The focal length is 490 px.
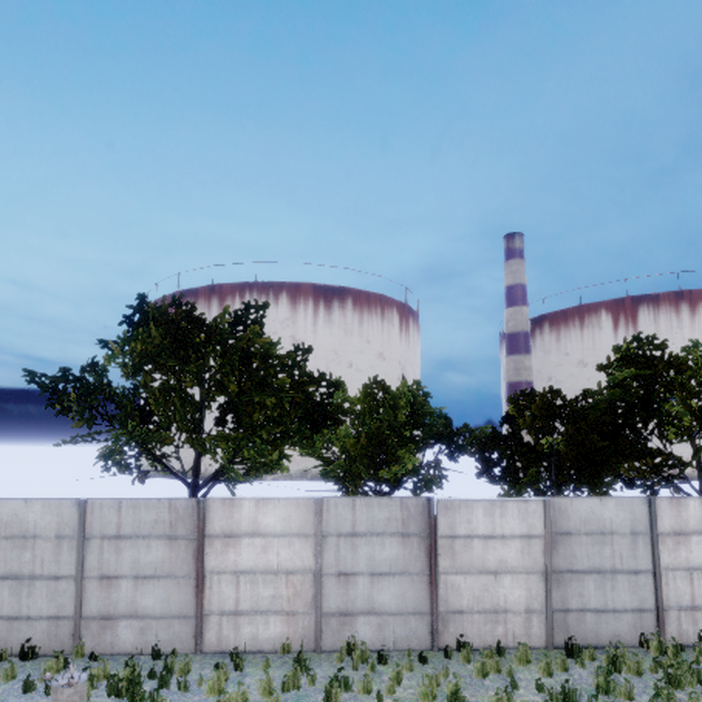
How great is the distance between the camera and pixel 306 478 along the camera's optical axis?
7266 centimetres

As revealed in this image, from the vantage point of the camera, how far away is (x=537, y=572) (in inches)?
486

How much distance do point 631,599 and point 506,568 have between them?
337 centimetres

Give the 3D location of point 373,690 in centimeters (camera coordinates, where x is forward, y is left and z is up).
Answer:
(976, -45, -708)

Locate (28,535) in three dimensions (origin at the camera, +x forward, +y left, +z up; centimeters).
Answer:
(1128, 787, -454)

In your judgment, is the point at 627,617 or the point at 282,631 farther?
the point at 627,617

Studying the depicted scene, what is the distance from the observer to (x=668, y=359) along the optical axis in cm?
1841

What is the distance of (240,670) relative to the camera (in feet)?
34.1

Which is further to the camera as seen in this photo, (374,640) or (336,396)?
(336,396)

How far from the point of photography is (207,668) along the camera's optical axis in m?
10.5

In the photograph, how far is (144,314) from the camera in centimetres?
1446

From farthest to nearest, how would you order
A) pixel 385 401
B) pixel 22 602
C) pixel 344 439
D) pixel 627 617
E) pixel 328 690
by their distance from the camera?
pixel 344 439 → pixel 385 401 → pixel 627 617 → pixel 22 602 → pixel 328 690

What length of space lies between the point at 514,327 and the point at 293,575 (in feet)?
234

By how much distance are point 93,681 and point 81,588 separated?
2.39 m

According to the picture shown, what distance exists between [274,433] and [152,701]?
704cm

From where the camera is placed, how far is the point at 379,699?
925 cm

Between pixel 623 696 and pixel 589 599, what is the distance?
2.92 metres

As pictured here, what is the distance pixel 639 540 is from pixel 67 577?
14442 mm

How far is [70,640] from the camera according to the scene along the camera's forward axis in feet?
36.1

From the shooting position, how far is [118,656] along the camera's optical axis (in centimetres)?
1102

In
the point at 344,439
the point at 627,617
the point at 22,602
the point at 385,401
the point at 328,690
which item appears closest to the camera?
the point at 328,690

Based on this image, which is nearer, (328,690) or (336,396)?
(328,690)

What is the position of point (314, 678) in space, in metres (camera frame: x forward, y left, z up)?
(9.95, 0.79, -7.00)
